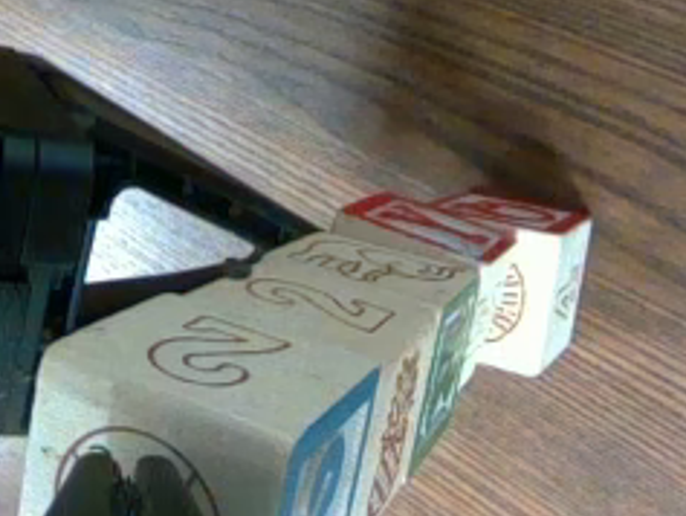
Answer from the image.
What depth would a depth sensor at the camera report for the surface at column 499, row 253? 18.9 cm.
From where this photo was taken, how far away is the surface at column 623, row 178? 22.2 cm.
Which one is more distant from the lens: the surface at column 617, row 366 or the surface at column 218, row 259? The surface at column 218, row 259.
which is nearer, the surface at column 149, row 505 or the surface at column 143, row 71 The surface at column 149, row 505.
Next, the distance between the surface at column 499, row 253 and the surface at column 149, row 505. 11.9 cm.
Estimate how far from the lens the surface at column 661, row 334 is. 22.7 cm.
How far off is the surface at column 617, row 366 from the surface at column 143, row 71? 14.6 cm.
